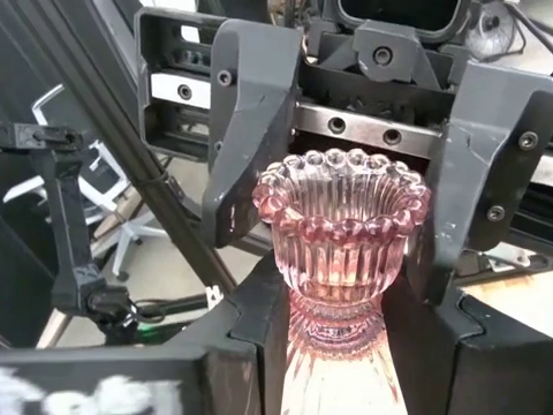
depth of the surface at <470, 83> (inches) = 4.0
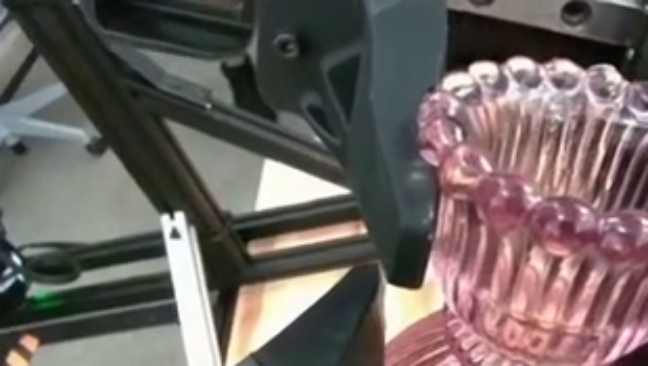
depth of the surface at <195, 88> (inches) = 19.6
